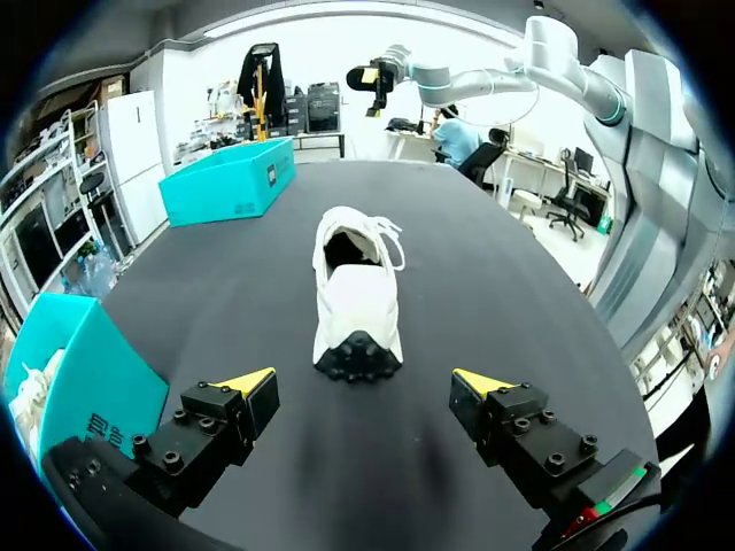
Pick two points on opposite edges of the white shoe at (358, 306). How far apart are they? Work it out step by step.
Physical size ≈ 16.8 cm
Endpoints: (358, 211), (358, 378)
Size in the image = 378 − 211 = 167 px
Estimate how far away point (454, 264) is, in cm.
38.7
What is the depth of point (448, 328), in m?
0.28
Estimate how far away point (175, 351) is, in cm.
23.0
